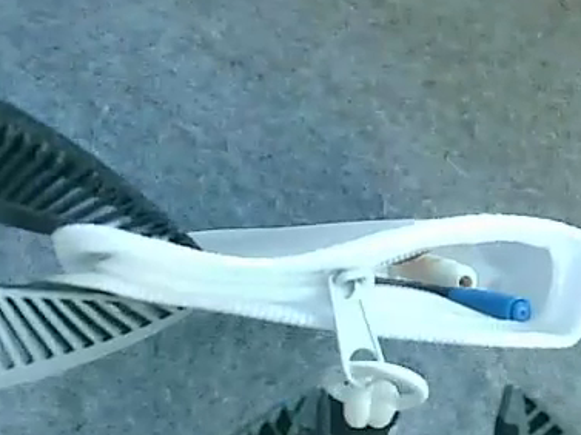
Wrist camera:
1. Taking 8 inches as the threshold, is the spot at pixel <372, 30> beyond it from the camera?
Yes.
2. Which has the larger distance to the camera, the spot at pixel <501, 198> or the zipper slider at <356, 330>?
spot at pixel <501, 198>
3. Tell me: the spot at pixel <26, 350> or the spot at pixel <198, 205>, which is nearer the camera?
spot at pixel <26, 350>
